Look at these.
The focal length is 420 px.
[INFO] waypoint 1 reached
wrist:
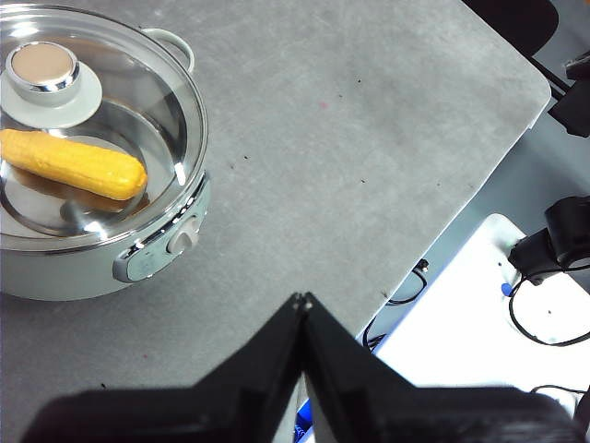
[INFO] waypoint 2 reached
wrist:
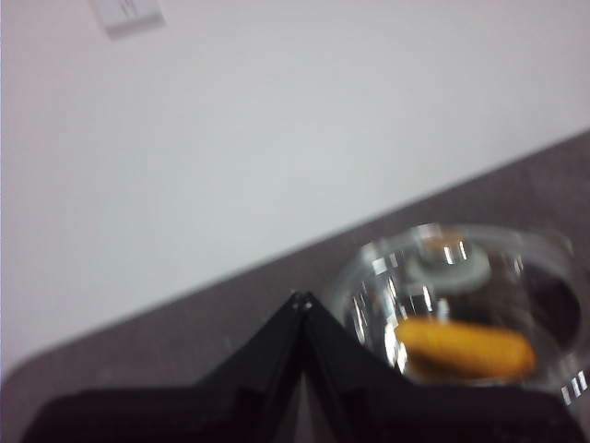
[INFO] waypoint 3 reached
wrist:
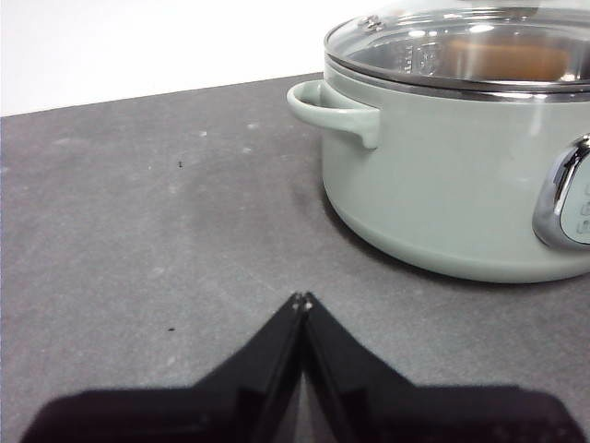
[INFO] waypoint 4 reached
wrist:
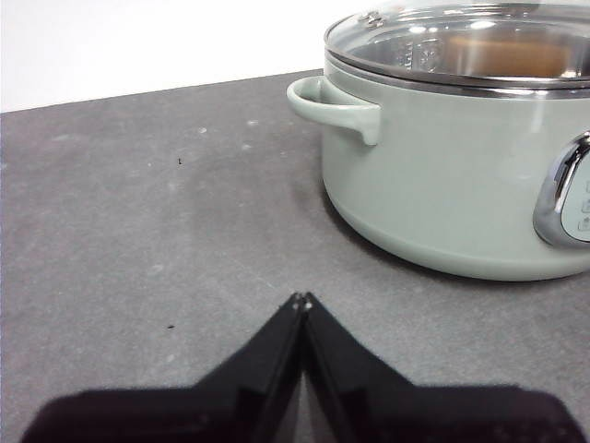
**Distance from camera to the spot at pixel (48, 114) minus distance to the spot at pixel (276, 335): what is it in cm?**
Around 52.3 cm deeper.

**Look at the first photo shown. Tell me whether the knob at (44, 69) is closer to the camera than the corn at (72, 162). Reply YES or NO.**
YES.

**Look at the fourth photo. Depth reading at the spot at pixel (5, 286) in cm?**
Depth: 31.4 cm.

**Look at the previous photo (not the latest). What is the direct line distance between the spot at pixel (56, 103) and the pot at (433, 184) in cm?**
Roughly 65.2 cm in a straight line.

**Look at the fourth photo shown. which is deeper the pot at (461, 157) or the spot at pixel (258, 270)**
The spot at pixel (258, 270), by depth.

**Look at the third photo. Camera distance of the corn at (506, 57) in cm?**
That's 37.4 cm.

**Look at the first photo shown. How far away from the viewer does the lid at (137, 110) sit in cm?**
Estimated at 44.3 cm.

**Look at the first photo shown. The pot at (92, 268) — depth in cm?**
Depth: 33.4 cm.

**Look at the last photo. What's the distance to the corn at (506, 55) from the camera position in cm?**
37.3 cm, roughly.

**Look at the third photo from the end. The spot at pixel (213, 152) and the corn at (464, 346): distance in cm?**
Roughly 51.5 cm in a straight line.

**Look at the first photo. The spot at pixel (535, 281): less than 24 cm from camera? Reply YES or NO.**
NO.

